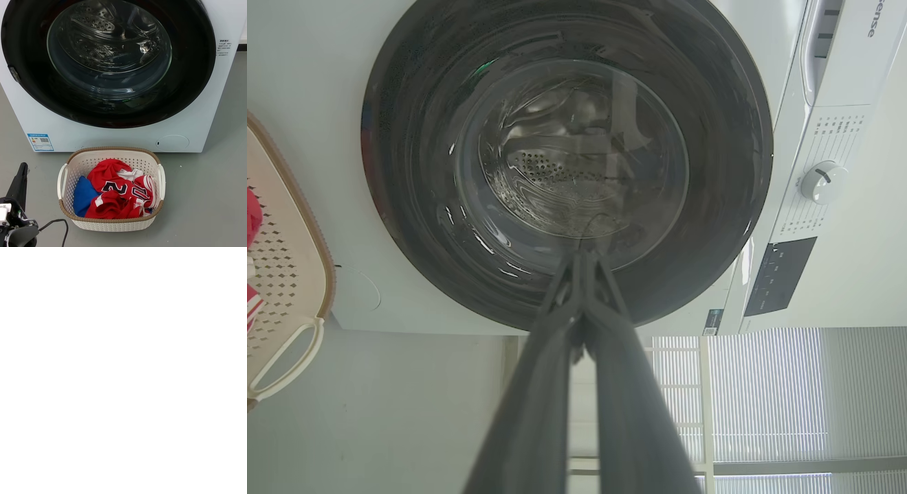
depth of the door at (420, 206)
Give it in centimeters. Digits only.
44.0
Pixel (560, 221) and pixel (758, 411): which one is nearer to the camera?
pixel (560, 221)
Which is nearer to the camera, would you say: pixel (842, 91) or pixel (737, 327)?
pixel (842, 91)
closest to cam between pixel (434, 363) and pixel (491, 288)?
pixel (491, 288)
does pixel (738, 109) sit further than 60 centimeters away from the lens
no
